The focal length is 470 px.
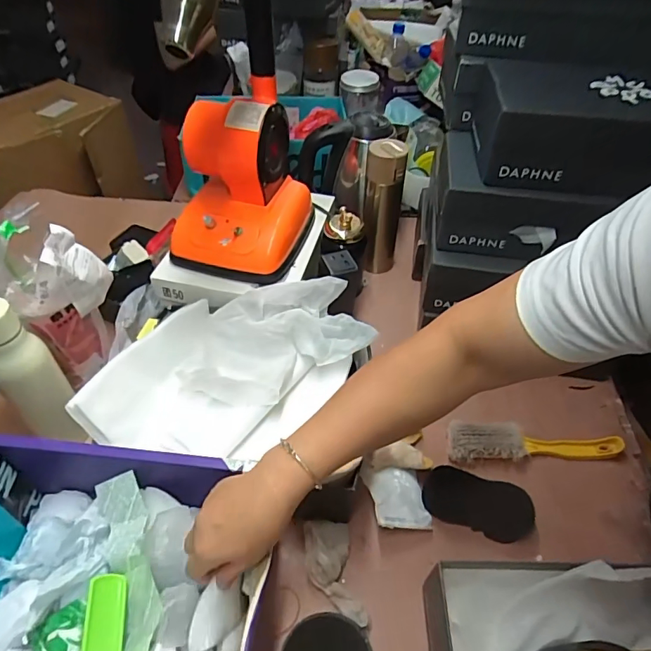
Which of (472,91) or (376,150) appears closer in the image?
(472,91)

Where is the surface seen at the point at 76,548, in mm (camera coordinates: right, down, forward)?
(-248, 222, 468)

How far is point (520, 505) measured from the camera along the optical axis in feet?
1.873

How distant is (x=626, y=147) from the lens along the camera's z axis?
54.1 cm

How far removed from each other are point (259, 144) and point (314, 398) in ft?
1.202

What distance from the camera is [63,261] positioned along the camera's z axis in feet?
1.802

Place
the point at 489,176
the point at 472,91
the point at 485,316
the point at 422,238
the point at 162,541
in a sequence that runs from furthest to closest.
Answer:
the point at 422,238
the point at 472,91
the point at 489,176
the point at 162,541
the point at 485,316

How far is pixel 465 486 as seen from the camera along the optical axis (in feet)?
1.940

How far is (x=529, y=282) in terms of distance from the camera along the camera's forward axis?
34.5 centimetres

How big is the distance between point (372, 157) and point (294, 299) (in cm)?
27.6

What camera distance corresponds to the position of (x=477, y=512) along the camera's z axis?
22.95 inches

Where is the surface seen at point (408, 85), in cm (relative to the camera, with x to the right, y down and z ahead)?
(21.7, -62.7, 122.9)

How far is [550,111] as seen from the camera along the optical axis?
1.742 feet

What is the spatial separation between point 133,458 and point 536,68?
2.156ft

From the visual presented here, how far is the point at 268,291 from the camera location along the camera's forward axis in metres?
0.663

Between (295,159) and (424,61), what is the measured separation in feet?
1.684

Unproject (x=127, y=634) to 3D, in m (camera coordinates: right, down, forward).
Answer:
(-0.187, 0.293, 0.446)

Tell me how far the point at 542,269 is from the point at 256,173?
458 millimetres

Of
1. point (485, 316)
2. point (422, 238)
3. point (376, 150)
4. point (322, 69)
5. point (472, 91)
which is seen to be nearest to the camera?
point (485, 316)

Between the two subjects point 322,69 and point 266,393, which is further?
point 322,69

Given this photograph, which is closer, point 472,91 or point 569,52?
point 569,52

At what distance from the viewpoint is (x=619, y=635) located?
486mm

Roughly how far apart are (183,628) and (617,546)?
1.666ft
